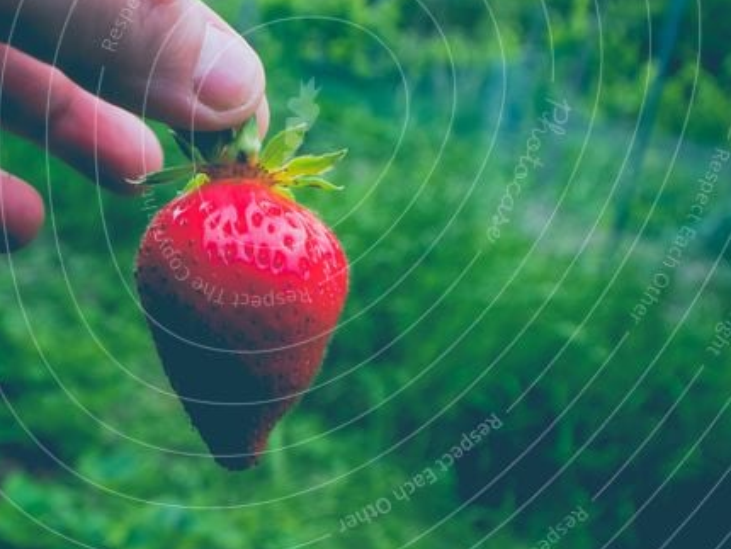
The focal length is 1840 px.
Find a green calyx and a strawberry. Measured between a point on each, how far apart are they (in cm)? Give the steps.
Green calyx: at (249, 158), depth ≈ 26.8 cm
Strawberry: at (240, 286), depth ≈ 27.6 cm
Gap in the image plane ≈ 1.9 cm
Depth gap = 27.6 − 26.8 = 0.8 cm
Straight-line distance = √(gap in the image plane² + depth gap²) = √(1.9² + 0.8²) = 2.1 cm
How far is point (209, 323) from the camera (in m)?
0.278
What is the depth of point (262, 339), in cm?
27.8
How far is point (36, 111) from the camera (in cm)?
32.1
